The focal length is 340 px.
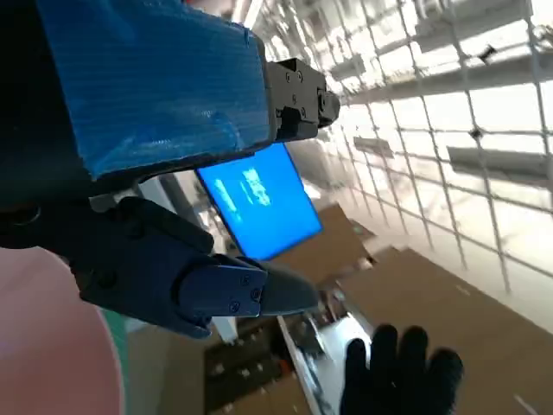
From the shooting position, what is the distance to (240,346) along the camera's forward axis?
3.125 meters

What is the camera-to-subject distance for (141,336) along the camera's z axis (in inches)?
87.16

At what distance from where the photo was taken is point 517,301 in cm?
289.5

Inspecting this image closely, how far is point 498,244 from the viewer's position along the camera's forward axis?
305.3 centimetres

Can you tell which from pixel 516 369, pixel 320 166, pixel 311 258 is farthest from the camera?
pixel 320 166

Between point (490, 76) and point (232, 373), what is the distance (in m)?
3.008

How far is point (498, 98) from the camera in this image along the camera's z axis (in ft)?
7.774

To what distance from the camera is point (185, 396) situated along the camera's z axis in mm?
2425

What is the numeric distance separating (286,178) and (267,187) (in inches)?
3.27

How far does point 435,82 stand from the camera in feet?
9.625

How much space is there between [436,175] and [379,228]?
153.5 cm

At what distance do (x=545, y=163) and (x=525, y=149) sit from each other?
0.535 ft

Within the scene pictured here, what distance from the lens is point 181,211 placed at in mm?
1193

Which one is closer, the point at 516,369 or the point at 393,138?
the point at 516,369

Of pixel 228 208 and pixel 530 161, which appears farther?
pixel 530 161

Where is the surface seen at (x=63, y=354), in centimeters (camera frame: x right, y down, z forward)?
(-19.1, 13.0, 30.2)

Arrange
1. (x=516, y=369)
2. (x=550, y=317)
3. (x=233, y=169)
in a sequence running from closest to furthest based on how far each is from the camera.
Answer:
(x=233, y=169) < (x=516, y=369) < (x=550, y=317)

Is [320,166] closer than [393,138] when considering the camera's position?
No

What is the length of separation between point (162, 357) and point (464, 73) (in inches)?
120.51

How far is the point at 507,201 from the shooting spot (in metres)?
2.829

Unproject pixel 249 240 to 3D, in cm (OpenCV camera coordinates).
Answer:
(-10.4, 12.4, 135.3)

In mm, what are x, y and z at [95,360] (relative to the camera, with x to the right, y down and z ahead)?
(-164, 137, 306)

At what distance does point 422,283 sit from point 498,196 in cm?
100.4
